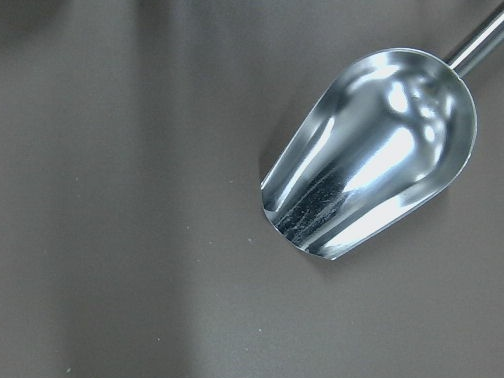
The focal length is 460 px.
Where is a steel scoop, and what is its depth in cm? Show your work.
Pixel: (369, 151)
Endpoints: (377, 52), (474, 141)
Span in pixels = sqrt((474 - 377)^2 + (141 - 52)^2) = 132 px
Physical span ≈ 8.1 cm
Distance = focal length * physical span / span in pixels = 460 * 8.1 / 132 = 28.2 cm
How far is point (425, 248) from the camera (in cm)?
32.2
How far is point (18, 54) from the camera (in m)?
0.311
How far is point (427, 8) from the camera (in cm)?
32.0
